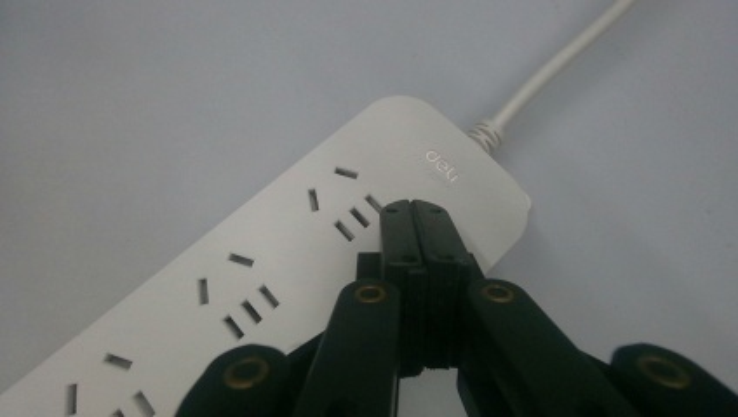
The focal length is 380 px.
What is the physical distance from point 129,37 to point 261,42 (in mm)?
64

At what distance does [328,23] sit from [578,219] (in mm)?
144

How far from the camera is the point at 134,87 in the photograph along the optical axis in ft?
0.561

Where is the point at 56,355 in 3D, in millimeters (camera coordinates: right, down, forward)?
(-87, 41, 105)

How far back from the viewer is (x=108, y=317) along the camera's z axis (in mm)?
108

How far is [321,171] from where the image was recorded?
123mm

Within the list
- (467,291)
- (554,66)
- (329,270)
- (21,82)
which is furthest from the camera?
(21,82)

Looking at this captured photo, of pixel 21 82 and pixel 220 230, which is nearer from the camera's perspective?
pixel 220 230

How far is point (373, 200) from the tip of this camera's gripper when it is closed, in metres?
0.014

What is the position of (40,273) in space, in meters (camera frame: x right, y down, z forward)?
(-0.125, 0.025, 0.143)

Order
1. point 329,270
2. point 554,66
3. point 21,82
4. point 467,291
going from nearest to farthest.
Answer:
point 467,291 < point 329,270 < point 554,66 < point 21,82

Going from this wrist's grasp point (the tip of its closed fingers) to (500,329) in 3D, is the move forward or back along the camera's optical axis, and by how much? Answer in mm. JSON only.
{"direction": "back", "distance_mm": 53}

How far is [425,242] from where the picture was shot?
7.9cm

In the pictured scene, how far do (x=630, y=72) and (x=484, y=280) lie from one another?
0.160 metres

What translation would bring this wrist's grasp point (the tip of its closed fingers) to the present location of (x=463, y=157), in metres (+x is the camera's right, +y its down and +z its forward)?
(0.022, -0.023, 0.012)

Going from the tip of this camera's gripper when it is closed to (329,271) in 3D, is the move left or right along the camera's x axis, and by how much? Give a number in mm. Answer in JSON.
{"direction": "left", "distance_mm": 20}

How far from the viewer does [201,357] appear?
105 millimetres

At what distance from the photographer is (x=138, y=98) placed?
169 mm

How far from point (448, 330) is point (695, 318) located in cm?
12.4

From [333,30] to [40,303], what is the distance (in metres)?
0.166

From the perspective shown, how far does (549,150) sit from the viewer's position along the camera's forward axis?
16.0 centimetres

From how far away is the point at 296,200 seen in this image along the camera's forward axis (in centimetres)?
12.0

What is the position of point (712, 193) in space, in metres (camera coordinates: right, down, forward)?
(0.141, -0.006, 0.154)

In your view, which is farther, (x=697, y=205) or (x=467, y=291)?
(x=697, y=205)

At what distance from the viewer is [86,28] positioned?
18.2cm

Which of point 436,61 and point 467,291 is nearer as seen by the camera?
point 467,291

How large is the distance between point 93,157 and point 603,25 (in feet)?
0.721
